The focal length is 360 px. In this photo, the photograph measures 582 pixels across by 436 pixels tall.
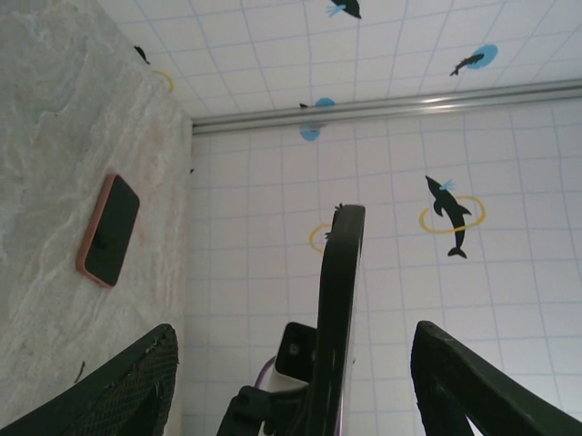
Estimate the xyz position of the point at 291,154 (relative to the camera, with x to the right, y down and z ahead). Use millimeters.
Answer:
(3, -152, 834)

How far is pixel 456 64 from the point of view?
0.689 m

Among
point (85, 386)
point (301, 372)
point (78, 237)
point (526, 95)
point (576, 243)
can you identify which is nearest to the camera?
point (85, 386)

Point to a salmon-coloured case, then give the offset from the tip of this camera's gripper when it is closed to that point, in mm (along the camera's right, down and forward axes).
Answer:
[109,230], offset (-240, -19, 374)

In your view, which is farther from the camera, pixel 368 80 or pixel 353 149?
pixel 353 149

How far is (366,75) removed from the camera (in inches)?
28.22

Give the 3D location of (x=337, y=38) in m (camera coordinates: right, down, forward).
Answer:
(0.083, -0.315, 0.616)

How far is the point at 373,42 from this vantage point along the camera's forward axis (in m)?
0.626

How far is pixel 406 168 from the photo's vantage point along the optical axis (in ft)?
2.593

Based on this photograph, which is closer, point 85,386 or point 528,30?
point 85,386

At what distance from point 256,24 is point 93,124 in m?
0.303

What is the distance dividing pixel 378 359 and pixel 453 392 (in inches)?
27.61

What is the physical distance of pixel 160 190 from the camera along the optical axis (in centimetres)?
63.9

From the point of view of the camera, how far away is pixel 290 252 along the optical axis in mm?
785

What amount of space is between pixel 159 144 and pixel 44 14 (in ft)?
0.884

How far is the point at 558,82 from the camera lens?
752mm

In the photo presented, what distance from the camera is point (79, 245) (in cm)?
42.8

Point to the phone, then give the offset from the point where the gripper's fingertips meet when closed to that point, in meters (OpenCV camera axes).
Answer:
(336, 300), offset (0.011, -0.011, 0.002)

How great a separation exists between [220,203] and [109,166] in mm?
349
